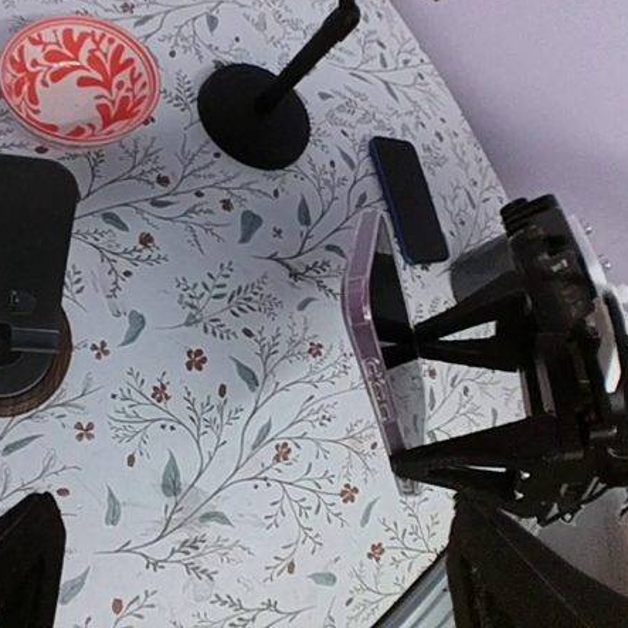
Input: Suppose the image is cut in two down the middle and only the left piece is saved. Is the phone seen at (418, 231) in the saved piece?
Output: no
Input: Does the phone lie within pixel columns width / 2 to width?
Output: yes
